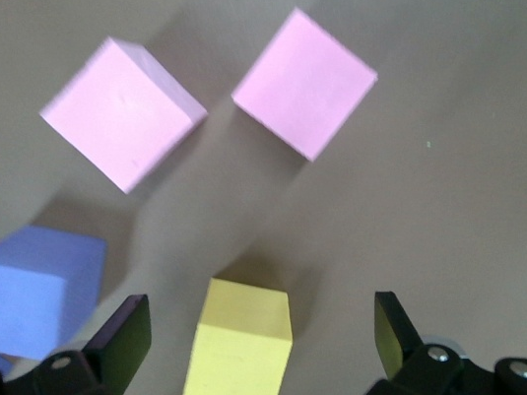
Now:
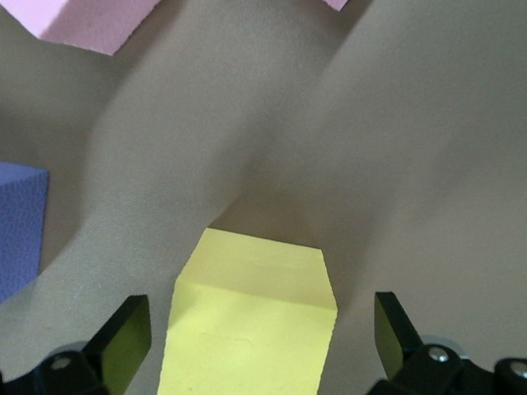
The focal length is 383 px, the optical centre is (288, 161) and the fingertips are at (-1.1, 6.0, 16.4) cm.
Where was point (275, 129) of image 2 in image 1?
[259, 216]
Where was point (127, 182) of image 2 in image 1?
[159, 248]
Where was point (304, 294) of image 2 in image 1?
[273, 329]
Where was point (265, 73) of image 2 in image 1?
[253, 181]
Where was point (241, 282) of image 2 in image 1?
[237, 323]
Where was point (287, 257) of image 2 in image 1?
[264, 301]
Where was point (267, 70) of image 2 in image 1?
[254, 180]
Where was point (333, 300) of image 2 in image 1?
[290, 334]
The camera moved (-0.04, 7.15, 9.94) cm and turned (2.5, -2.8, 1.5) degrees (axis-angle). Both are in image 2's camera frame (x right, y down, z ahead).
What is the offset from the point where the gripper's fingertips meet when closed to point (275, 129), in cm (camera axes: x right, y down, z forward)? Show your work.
Same point in image 1: (259, 216)
Lens distortion: small
Without the rotation = (259, 216) rotated by (-2.5, 2.8, -1.5) degrees = (279, 234)
Shift in y = 234 - 129 = 105 px
Pixels from centre = 234 - 161 = 73 px
Depth = (focal length × move down - pixels from centre × move ahead) / shift = (383 × 7.15 - 73 × 9.94) / 105 = (2738.45 - 725.62) / 105 = 2012.83 / 105 = 19.2 cm
Right of the camera = (x - centre x) × depth / focal length = (275 - 288) × 19.2 / 383 = -0.7 cm
Down from the camera = (y - centre y) × depth / focal length = (129 - 161) × 19.2 / 383 = -1.6 cm
Offset = (right, down, depth) - fingertips = (-0.7, -1.6, 19.2) - (-1.1, 6.0, 16.4) = (0.4, -7.6, 2.8) cm
Between the fingers? no
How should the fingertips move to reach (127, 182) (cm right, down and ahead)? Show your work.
Same point in image 1: (159, 248)
Lens distortion: small
Without the rotation = (159, 248) rotated by (-2.5, 2.8, -1.5) degrees = (181, 267)
Shift in y = 267 - 182 = 85 px
Pixels from centre = 267 - 161 = 106 px
Depth = (focal length × move down - pixels from centre × move ahead) / shift = (383 × 7.15 - 106 × 9.94) / 85 = (2738.45 - 1053.64) / 85 = 1684.81 / 85 = 19.8 cm
Right of the camera = (x - centre x) × depth / focal length = (127 - 288) × 19.8 / 383 = -8.3 cm
Down from the camera = (y - centre y) × depth / focal length = (182 - 161) × 19.8 / 383 = 1.1 cm
Offset = (right, down, depth) - fingertips = (-8.3, 1.1, 19.8) - (-1.1, 6.0, 16.4) = (-7.2, -4.9, 3.4) cm
Between the fingers? no
